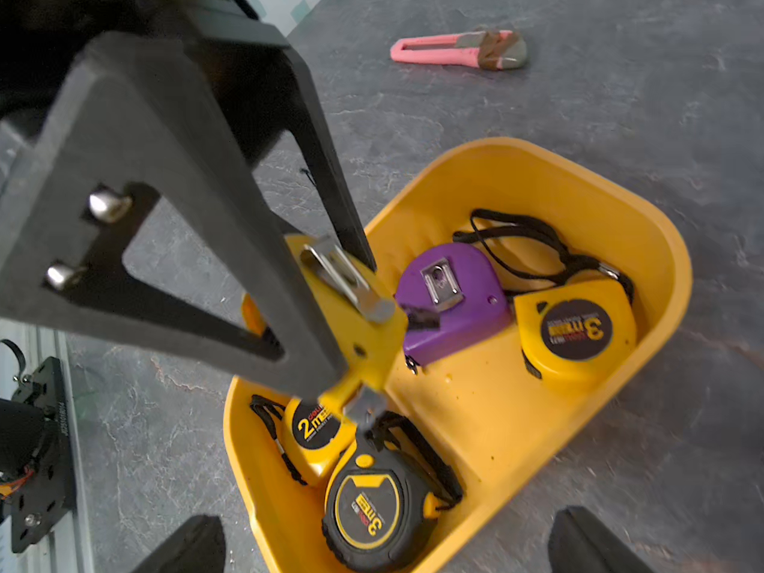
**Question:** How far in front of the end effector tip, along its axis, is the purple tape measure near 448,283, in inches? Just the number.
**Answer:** 7.3

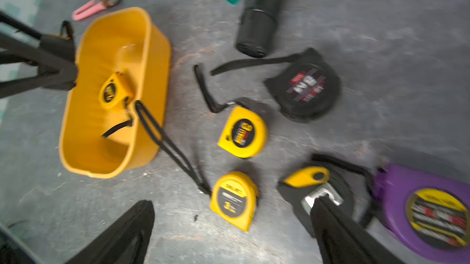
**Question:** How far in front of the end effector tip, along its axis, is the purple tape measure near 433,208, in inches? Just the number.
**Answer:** 1.5

